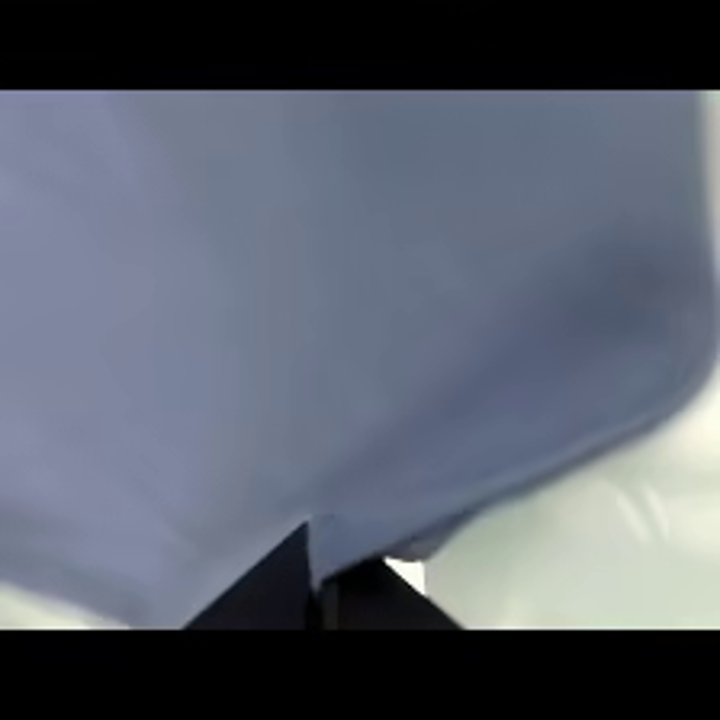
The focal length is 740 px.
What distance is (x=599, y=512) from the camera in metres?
0.229

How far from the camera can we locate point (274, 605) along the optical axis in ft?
0.459

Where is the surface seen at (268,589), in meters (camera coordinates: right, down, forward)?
(-0.009, 0.038, 0.146)

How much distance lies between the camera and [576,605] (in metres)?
0.238

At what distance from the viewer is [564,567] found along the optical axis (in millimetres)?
238

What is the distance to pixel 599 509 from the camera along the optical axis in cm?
22.9

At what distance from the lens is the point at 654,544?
221mm

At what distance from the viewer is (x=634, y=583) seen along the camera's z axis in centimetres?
22.7

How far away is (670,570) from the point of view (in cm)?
22.0

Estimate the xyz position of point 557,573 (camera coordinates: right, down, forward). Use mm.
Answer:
(80, 57, 240)

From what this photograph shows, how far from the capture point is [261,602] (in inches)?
5.51
